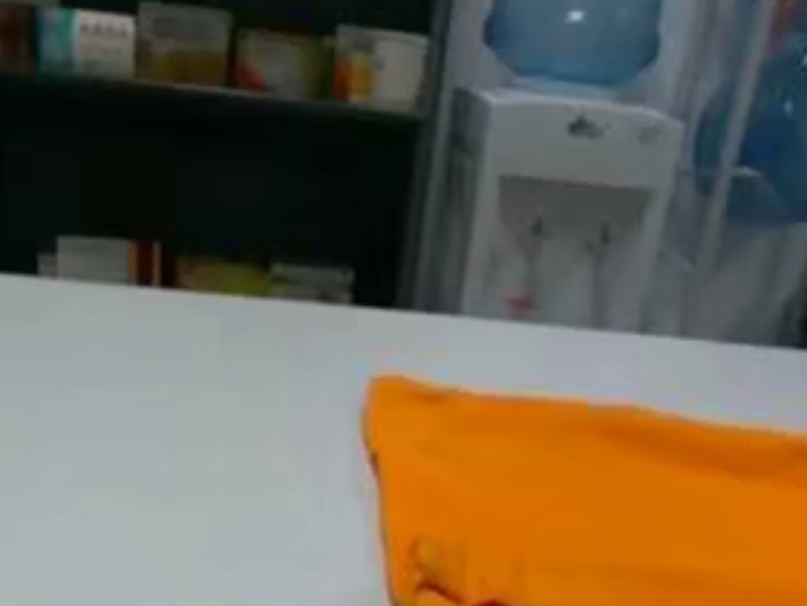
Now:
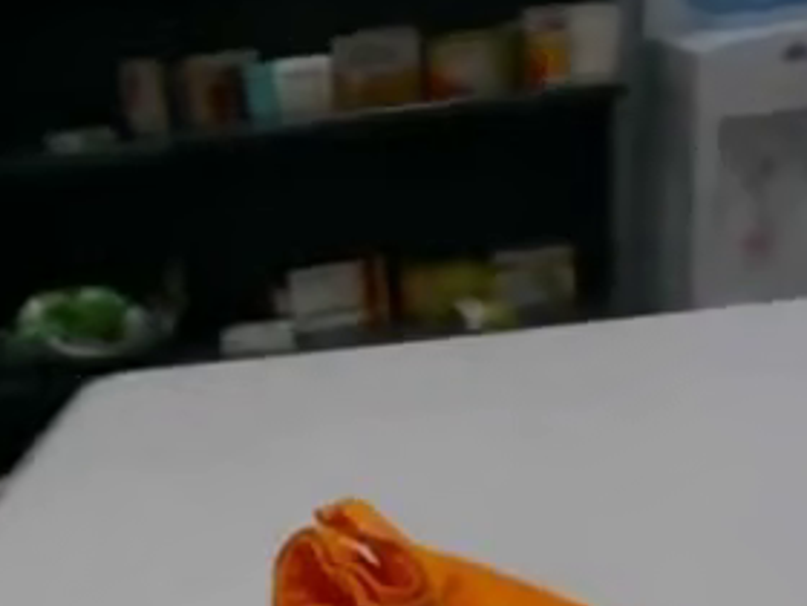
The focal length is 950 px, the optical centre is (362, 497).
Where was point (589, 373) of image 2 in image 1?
[202, 338]
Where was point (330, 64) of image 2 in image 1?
[134, 28]
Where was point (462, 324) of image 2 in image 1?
hidden
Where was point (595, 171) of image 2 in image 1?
[389, 205]
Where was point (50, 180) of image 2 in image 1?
out of view
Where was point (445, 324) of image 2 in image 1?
hidden
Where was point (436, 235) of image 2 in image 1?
[222, 233]
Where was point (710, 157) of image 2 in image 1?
[488, 209]
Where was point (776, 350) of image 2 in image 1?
[411, 355]
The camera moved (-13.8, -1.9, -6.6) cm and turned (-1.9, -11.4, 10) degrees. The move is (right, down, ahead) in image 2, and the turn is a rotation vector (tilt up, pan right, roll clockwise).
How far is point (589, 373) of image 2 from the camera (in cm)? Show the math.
Same point in image 1: (202, 338)
Lens distortion: small
With the camera's turn undone = (202, 338) rotated by (1.9, 11.4, -10) degrees = (364, 322)
Parallax in x = 364 - 589 = -225 px
Pixels from centre = 364 - 362 = 2 px
Depth = (focal length · move right - pixels from centre · move ahead) / parallax = (950 · (-13.8) - 2 · (-6.6)) / (-225) = (-13110 - (-13.2)) / (-225) = -13096.8 / (-225) = 58.2 cm
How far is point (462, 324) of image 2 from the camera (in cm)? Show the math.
Same point in image 1: hidden, so can't triangulate
Depth ≈ 168.2 cm
